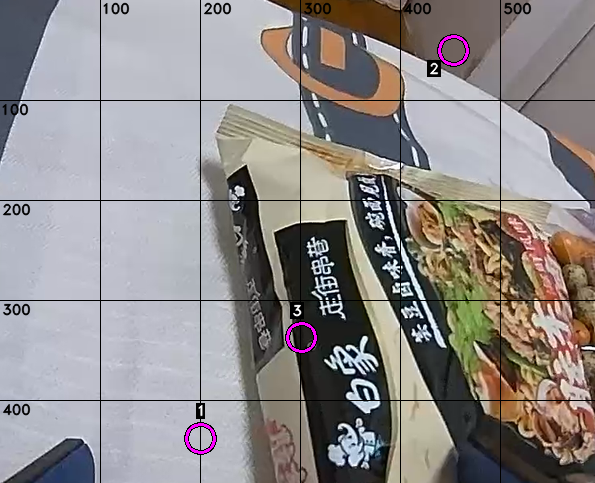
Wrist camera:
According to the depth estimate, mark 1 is 15.9 cm from the camera.
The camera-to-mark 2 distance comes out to 127.8 cm.
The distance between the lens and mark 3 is 14.4 cm.
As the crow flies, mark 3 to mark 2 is 127.3 cm.
